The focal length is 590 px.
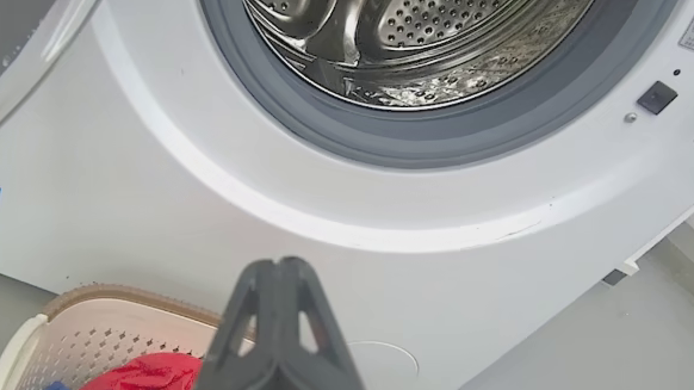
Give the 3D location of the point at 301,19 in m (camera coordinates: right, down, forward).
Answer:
(-0.067, -0.243, 0.830)

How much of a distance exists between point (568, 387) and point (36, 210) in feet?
2.912

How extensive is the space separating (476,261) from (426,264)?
4.7 cm

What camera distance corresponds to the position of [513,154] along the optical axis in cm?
51.1

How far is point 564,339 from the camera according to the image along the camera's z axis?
1118mm

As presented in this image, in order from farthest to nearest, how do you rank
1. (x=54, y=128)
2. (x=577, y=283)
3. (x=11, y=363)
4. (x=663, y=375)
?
(x=663, y=375)
(x=577, y=283)
(x=54, y=128)
(x=11, y=363)

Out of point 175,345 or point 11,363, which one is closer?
point 11,363

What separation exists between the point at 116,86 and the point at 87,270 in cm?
21.3

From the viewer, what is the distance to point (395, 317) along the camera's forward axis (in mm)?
606

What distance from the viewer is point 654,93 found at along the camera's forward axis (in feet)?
1.567

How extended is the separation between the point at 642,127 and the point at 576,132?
5.1cm

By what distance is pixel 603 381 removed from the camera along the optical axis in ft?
3.562

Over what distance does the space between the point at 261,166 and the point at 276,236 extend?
0.069 meters

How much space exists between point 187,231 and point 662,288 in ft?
4.626

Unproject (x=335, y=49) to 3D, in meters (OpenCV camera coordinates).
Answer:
(-0.020, -0.209, 0.862)

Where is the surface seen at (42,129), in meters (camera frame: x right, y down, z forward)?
(-0.251, -0.054, 0.466)

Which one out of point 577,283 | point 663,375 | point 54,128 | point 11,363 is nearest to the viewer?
point 11,363

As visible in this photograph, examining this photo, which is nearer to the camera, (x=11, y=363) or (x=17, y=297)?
(x=11, y=363)

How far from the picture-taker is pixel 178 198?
0.508m

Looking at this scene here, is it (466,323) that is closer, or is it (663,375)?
(466,323)

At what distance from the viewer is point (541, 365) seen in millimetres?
1016

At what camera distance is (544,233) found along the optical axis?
0.537m

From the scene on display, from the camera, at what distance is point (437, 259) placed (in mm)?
556
